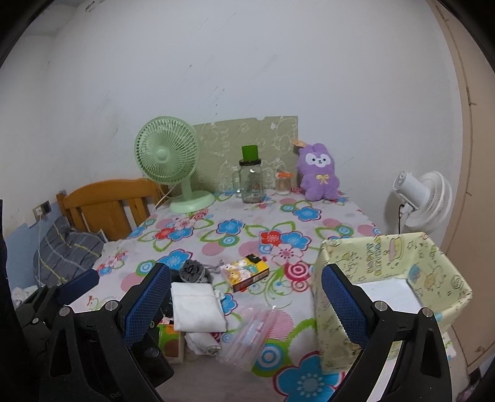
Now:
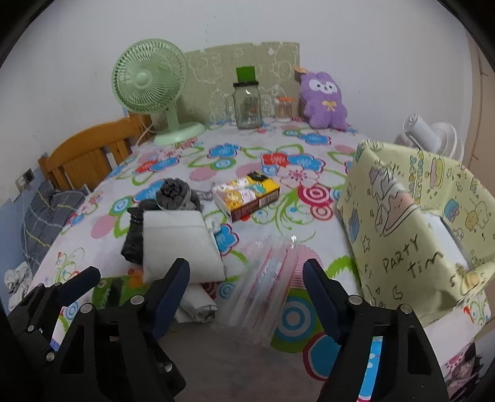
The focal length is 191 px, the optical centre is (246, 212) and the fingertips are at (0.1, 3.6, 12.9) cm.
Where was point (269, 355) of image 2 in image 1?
[251, 377]
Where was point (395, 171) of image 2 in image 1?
[353, 256]
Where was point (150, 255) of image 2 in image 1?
[178, 313]
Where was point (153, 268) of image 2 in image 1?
[181, 322]
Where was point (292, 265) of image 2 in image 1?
[270, 323]
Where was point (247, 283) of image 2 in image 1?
[239, 334]
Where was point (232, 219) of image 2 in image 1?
[233, 290]
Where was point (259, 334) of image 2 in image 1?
[244, 363]
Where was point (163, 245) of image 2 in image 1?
[186, 307]
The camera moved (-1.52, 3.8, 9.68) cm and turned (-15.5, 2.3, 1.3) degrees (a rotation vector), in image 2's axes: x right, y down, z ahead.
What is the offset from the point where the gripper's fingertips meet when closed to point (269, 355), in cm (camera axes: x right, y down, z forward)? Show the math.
In image 1: (251, 377)
Lens distortion: too large to triangulate
Estimated depth: about 11.4 cm
Right of the camera: about 1.8 cm
Down from the camera: about 10.8 cm
From the fingertips = (right, down, depth) - fingertips = (1.8, 10.8, 11.4) - (0.1, 3.6, 12.9) = (1.7, 7.2, -1.5) cm
Between the fingers? no
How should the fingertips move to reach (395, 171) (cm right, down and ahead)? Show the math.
In image 1: (353, 256)
Lens distortion: too large to triangulate
Estimated depth: about 15.5 cm
Right of the camera: about 16.1 cm
Down from the camera: about -4.4 cm
From the fingertips = (right, down, depth) - fingertips = (16.1, -4.4, 15.5) - (0.1, 3.6, 12.9) = (16.0, -8.0, 2.6) cm
Between the fingers? no
